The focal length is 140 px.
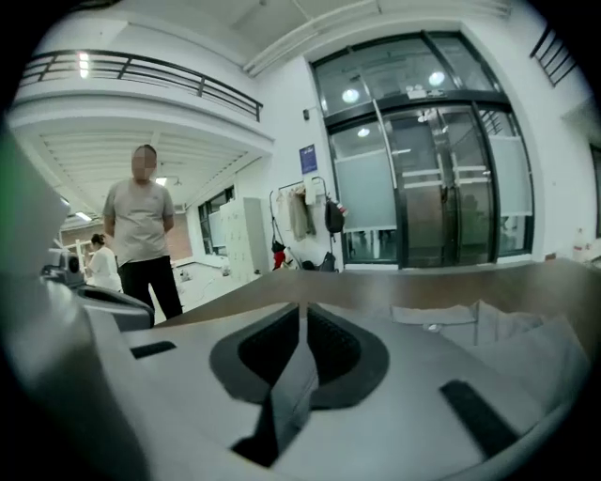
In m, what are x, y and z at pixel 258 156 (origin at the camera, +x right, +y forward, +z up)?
(-0.910, 2.622, 1.632)

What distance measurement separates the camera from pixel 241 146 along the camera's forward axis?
2.03m

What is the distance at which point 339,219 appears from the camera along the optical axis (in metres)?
1.77

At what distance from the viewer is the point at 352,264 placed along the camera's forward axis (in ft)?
7.67

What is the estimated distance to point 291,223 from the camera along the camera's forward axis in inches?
75.71

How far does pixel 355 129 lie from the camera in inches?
77.22

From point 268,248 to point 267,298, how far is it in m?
2.64

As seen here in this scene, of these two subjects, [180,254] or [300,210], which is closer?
[300,210]

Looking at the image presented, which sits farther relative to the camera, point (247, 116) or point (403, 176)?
point (247, 116)

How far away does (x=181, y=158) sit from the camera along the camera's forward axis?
2.13 meters

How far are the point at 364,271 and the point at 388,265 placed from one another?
1.280ft

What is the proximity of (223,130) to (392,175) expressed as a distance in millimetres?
2544

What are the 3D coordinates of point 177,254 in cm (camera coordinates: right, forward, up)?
(-574.8, 518.7, -83.7)

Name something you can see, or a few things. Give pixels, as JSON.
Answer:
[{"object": "person", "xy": [141, 235]}, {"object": "shirt", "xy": [507, 329]}]

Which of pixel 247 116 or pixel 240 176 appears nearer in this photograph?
pixel 247 116

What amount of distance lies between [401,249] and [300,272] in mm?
2002

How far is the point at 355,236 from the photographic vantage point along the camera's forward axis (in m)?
2.34

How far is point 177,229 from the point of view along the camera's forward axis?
5275 millimetres
